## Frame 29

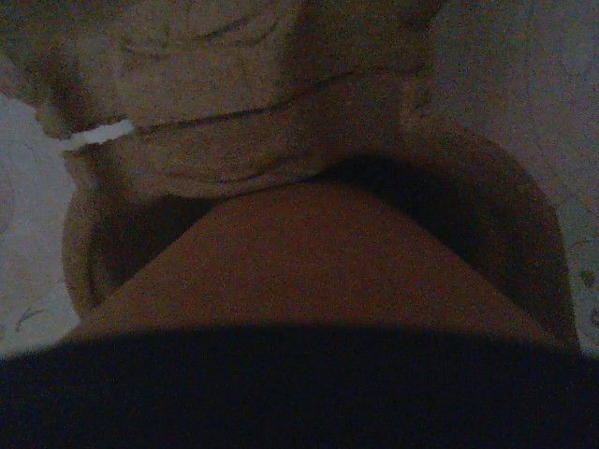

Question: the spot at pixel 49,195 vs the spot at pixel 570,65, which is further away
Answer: The spot at pixel 49,195.

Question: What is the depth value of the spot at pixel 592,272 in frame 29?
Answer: 98 millimetres.

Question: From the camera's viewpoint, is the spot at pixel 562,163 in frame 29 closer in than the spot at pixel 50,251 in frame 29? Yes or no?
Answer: Yes.

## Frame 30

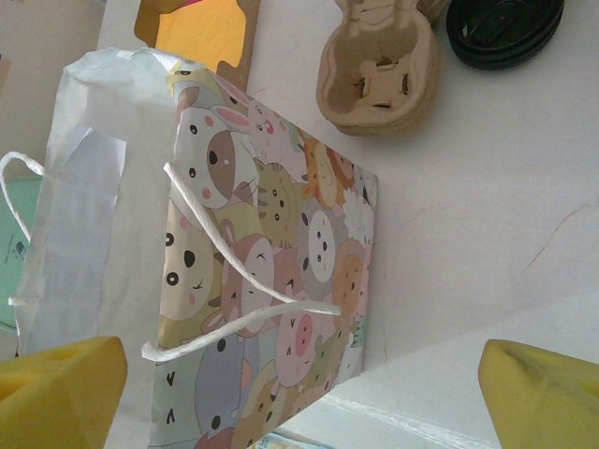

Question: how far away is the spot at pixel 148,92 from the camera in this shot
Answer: 252 millimetres.

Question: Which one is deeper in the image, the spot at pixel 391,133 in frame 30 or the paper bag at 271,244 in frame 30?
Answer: The spot at pixel 391,133 in frame 30.

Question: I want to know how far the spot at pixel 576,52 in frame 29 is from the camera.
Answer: 79 millimetres.

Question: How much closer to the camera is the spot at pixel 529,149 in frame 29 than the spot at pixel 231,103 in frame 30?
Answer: 111 millimetres.

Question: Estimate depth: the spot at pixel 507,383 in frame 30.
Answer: 83 millimetres.

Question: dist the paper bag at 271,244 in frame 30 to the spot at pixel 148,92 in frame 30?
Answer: 141 millimetres.

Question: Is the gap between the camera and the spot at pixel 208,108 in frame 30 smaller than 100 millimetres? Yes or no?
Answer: No.

